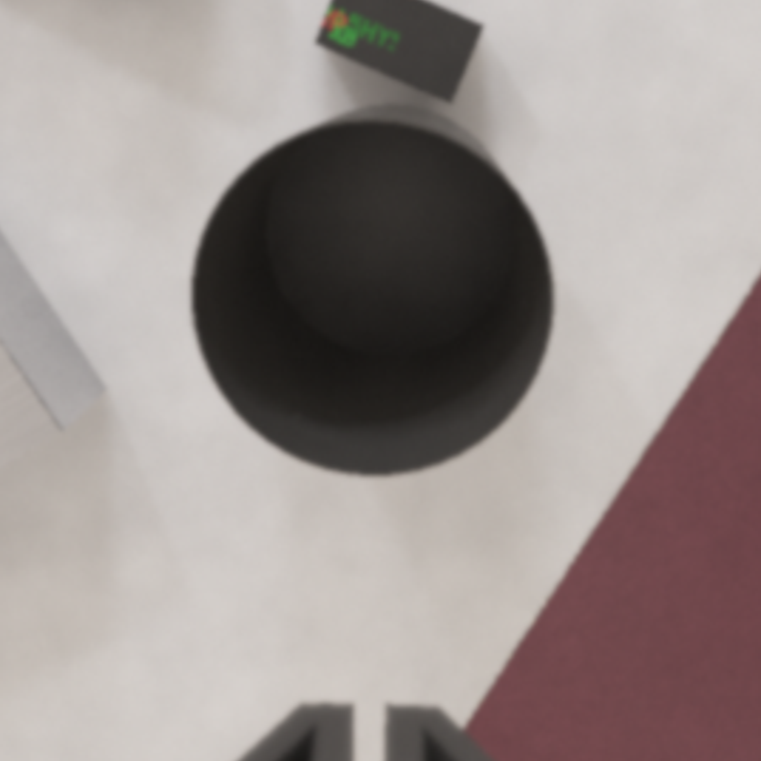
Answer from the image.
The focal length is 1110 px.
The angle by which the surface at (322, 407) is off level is 90 degrees.
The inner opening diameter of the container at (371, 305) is 11.9 centimeters.
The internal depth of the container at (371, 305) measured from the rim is 16.9 centimeters.
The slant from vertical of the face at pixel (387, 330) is 90 degrees.
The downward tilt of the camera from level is 74 degrees.
